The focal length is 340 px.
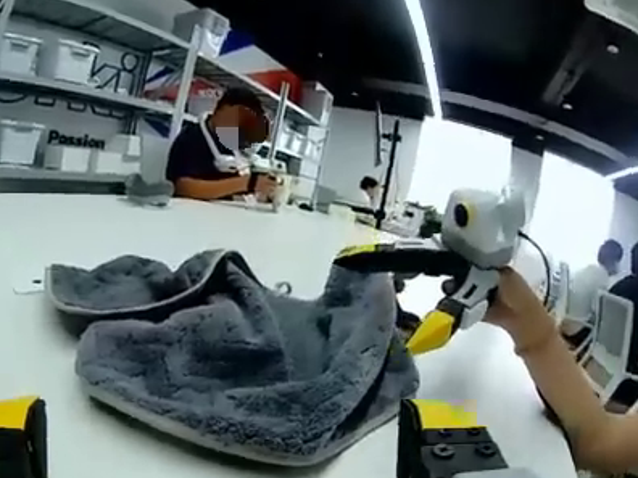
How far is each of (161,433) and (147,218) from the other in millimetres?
677

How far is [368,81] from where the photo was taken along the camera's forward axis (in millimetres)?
5296

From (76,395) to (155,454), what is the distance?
0.07 metres

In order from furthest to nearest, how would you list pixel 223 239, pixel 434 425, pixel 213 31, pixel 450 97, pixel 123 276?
pixel 450 97 > pixel 213 31 > pixel 223 239 > pixel 123 276 > pixel 434 425

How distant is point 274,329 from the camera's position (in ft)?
0.93

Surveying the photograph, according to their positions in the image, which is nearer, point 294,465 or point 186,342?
point 294,465

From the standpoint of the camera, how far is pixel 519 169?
194.79 inches

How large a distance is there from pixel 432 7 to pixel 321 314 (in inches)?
142.75

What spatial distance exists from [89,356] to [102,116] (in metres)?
2.88

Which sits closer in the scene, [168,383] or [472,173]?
[168,383]

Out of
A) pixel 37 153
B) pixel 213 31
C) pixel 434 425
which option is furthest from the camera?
pixel 213 31

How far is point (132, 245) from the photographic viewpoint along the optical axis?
0.50 m

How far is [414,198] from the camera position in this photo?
18.774 ft

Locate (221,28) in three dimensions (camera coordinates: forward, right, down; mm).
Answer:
(2501, -744, -1878)

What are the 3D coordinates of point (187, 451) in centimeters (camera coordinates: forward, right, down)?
(15.7, -6.8, 12.3)

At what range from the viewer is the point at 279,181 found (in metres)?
1.46

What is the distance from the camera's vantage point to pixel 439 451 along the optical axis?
0.07m

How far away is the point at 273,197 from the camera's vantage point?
4.872ft

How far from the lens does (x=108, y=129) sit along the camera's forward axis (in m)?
2.38

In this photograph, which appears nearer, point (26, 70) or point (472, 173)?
point (26, 70)

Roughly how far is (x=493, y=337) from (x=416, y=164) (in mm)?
5570

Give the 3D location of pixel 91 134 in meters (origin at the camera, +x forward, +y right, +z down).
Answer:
(2.221, -1.804, -0.891)

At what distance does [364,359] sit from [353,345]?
1.9cm
